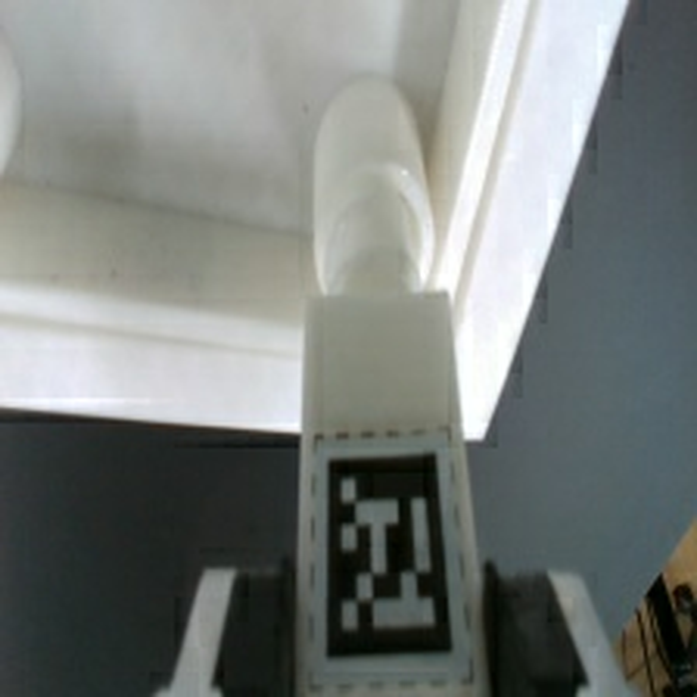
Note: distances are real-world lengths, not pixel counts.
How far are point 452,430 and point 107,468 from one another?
0.175m

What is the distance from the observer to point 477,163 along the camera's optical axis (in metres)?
0.127

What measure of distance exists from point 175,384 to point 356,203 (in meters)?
0.076

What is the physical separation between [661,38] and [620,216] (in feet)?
0.122

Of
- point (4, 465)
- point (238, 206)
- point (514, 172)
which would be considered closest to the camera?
point (514, 172)

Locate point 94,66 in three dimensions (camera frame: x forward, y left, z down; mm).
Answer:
(137, 72, -43)

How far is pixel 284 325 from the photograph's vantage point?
147 millimetres

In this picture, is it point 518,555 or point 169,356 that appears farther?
point 518,555

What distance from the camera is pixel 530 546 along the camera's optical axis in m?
0.256

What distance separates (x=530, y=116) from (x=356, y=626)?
0.280 feet

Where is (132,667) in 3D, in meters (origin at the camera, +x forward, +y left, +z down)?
(0.279, 0.125, 0.103)

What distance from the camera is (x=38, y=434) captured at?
0.196m

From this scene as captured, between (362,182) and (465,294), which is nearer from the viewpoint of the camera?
(362,182)

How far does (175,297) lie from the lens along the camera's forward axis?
14.3 cm

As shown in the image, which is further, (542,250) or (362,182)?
(542,250)

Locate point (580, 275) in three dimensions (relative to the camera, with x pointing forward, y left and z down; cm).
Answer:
(18.3, -8.4, -1.4)

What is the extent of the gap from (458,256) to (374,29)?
4.3 centimetres

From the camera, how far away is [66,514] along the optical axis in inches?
8.59

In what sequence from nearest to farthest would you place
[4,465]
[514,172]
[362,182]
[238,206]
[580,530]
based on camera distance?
[362,182] → [514,172] → [238,206] → [4,465] → [580,530]

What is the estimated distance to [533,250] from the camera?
13.9 cm

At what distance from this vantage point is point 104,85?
0.458 feet

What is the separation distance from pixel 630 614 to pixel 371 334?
28.4cm

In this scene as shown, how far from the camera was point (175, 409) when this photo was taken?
154 mm
